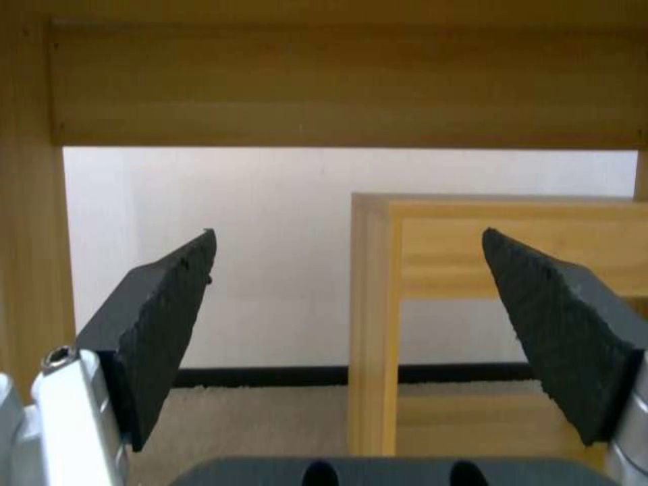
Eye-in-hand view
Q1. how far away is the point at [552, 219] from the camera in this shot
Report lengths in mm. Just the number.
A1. 383

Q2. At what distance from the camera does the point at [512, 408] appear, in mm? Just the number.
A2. 751

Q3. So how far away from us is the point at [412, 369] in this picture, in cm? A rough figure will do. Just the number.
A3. 103

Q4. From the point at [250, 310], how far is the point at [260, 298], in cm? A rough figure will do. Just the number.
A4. 4

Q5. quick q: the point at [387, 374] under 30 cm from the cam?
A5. no

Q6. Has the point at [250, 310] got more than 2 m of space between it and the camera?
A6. no

